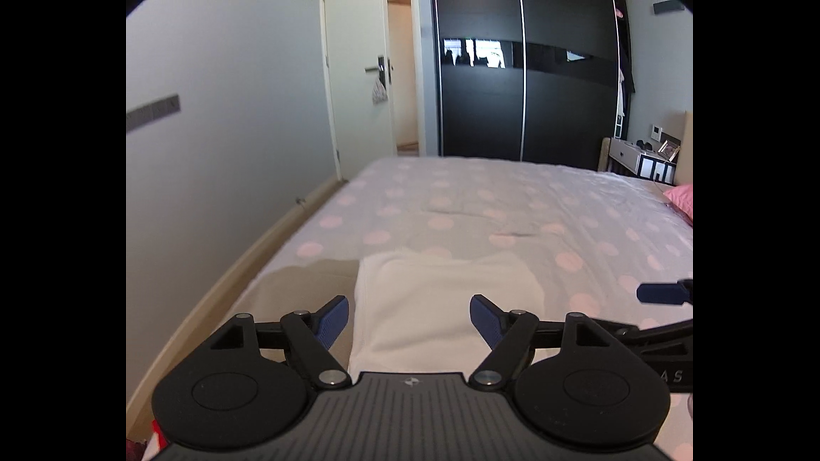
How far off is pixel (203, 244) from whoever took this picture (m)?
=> 1.084 m
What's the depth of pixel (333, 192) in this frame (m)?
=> 2.183 m
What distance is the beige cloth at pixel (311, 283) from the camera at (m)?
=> 0.418 m
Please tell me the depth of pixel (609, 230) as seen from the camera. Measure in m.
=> 0.662 m
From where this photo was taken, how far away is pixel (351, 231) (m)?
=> 0.723 m
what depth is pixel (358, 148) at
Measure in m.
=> 2.025 m
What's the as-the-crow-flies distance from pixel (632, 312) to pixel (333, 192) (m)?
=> 2.187 m
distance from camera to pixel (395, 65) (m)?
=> 1.771 m
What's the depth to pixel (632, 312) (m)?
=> 0.399 m
